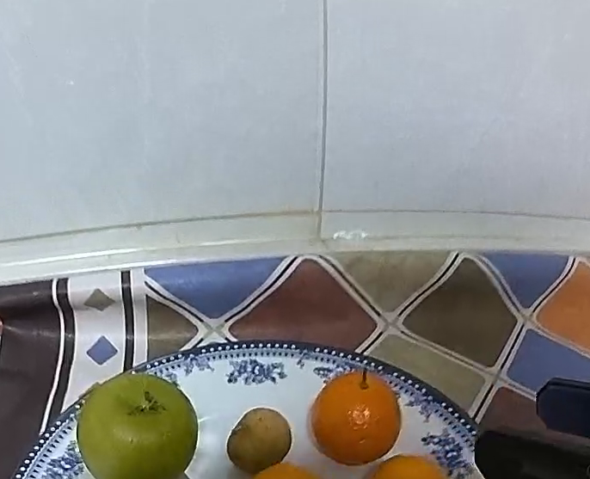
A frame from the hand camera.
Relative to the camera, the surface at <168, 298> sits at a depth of 11.2 inches.
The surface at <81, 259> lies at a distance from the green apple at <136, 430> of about 5.5 inches.
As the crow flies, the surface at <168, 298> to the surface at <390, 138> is 6.4 inches.
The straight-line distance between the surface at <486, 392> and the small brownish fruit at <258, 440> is 5.7 inches.
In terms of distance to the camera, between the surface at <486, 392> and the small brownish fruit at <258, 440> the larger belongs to the surface at <486, 392>.
